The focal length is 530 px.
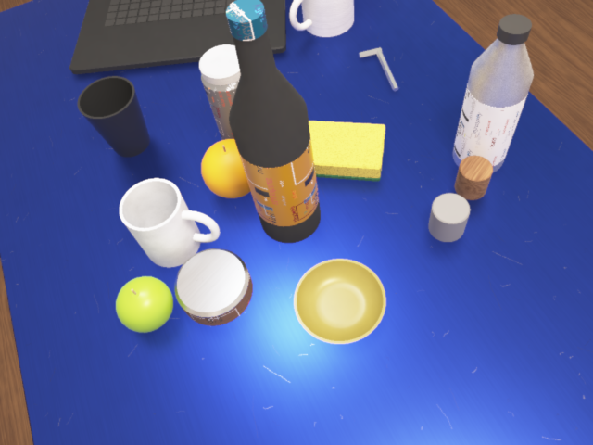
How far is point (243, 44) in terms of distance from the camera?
0.424 meters

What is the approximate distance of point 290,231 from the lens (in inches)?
24.49

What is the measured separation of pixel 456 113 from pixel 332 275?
0.981ft

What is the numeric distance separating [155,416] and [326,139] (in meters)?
0.387

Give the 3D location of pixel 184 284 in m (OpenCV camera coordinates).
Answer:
(-0.125, 0.069, 0.592)

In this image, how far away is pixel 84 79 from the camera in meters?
0.847

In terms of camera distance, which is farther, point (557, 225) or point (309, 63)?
point (309, 63)

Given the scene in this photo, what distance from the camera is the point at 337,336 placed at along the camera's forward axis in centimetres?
56.7

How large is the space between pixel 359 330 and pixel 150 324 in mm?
224

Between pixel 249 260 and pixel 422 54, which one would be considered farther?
pixel 422 54

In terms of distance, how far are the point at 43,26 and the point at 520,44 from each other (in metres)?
0.802

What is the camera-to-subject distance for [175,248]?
0.617 meters

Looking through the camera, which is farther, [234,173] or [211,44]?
[211,44]

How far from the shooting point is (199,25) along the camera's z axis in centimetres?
86.8

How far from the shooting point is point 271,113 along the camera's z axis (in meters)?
0.473

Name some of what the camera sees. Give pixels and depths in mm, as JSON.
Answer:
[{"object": "cup", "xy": [118, 125], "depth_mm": 685}, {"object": "cylinder", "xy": [473, 177], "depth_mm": 618}, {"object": "mug", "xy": [323, 17], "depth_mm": 806}, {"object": "bottle", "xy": [496, 95], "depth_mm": 554}]

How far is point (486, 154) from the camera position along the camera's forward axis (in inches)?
24.91

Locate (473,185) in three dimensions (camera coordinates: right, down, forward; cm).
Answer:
(20.8, -4.3, 62.5)
